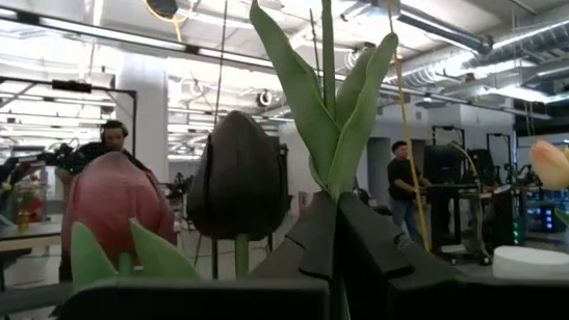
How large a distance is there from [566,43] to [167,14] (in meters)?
4.416

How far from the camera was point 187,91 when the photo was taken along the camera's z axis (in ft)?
15.299

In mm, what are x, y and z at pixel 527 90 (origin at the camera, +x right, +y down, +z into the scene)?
(3861, -1097, 5070)

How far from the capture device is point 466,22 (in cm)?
385.6

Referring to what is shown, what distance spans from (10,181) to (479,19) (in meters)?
4.659

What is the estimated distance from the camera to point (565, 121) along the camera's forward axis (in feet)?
16.186

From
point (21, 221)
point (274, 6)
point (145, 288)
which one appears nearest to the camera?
point (145, 288)

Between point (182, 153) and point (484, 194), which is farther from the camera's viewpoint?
point (182, 153)

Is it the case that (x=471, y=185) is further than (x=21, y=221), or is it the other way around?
(x=471, y=185)

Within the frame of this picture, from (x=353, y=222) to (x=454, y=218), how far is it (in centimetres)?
476.4

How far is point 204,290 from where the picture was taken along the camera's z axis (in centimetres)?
3.5

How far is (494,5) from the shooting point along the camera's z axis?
11.621ft

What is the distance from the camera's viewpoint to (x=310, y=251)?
68 mm

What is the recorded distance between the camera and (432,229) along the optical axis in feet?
13.817

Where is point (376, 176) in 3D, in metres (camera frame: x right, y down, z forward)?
(1.594, 0.280, 5.778)

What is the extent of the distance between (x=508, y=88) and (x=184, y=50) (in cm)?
474.7

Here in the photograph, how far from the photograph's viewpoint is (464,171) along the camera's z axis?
13.646 ft

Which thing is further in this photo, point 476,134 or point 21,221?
point 476,134

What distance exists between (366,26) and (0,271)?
12.953ft

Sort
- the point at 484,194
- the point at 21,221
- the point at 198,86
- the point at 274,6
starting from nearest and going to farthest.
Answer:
the point at 21,221, the point at 274,6, the point at 484,194, the point at 198,86

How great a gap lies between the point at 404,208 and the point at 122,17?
4020mm

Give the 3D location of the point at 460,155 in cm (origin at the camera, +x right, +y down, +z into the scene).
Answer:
(223.9, -5.9, 414.9)

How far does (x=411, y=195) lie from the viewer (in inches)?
169.26
